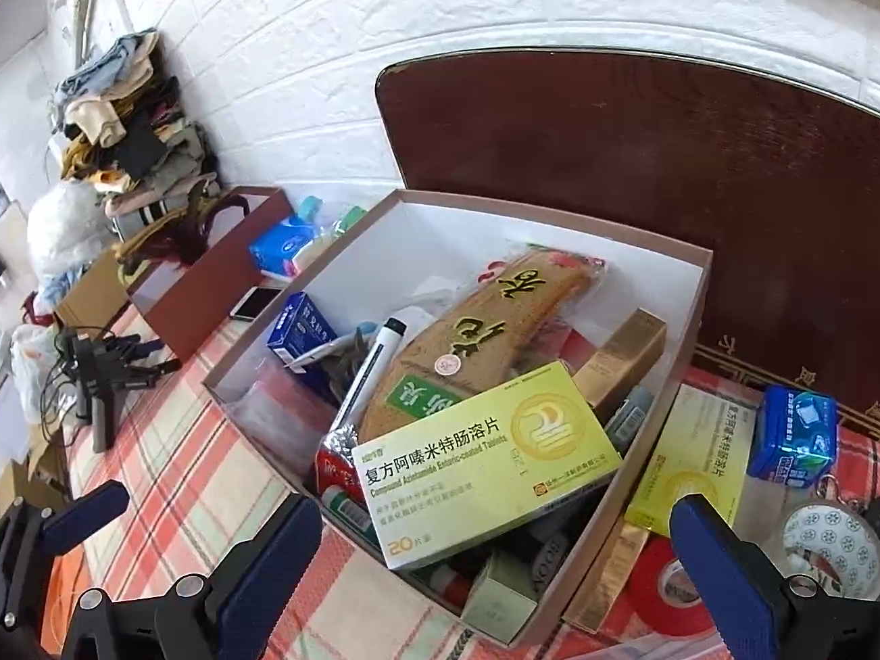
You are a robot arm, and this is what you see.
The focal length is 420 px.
> If y grows downward from the top of the photo, does the blue pack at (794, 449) have a smaller y than the red tape roll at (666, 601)?
1: yes
2: no
1
> Dragging the red tape roll to the left in the image: away from the centre or toward the centre?
1: toward the centre
2: away from the centre
1
> When the red tape roll is dragged toward the photo's centre, which side of it leads, right or left?
1: right
2: left
2
